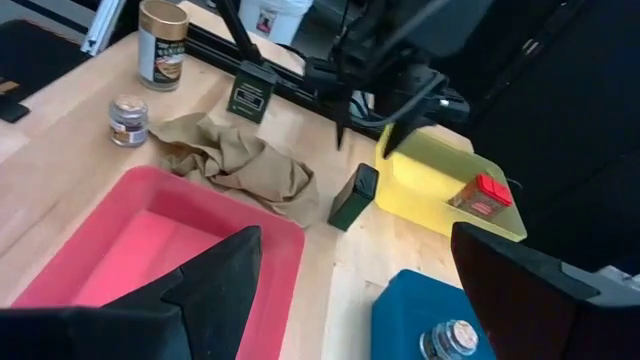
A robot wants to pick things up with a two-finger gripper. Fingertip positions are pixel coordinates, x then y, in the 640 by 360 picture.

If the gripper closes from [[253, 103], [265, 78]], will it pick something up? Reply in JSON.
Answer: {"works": true}

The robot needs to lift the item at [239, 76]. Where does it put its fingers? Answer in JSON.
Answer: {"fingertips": [[229, 75], [279, 98]]}

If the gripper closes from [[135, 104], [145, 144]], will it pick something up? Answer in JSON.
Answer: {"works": true}

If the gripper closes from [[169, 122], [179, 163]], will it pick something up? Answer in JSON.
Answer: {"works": false, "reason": "misses"}

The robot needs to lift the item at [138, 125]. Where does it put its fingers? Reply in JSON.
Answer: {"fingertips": [[99, 121], [156, 126]]}

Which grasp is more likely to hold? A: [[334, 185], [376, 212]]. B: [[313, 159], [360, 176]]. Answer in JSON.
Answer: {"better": "A", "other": "slips"}

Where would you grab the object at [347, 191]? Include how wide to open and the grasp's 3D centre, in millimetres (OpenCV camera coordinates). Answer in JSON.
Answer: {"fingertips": [[331, 184], [379, 200]], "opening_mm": 74, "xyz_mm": [47, 15, 439]}

